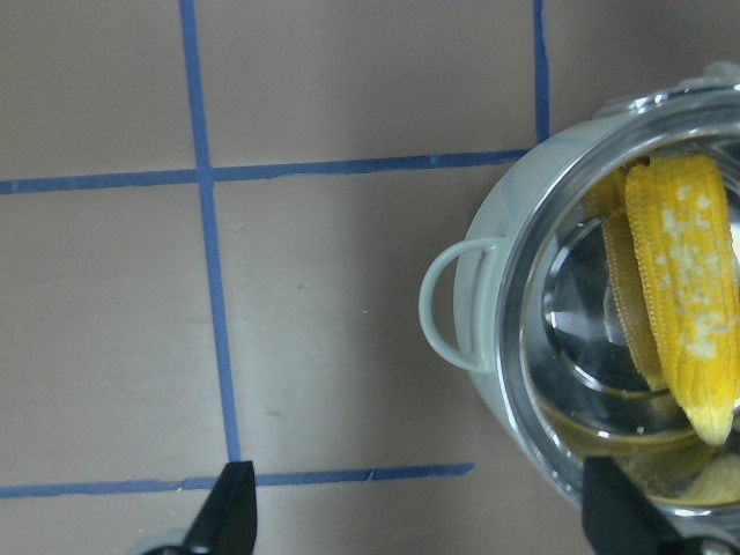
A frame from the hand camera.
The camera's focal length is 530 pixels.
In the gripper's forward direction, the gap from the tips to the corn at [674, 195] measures 17 centimetres.
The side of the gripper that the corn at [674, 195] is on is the right.
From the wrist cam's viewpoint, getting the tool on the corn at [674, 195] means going up.
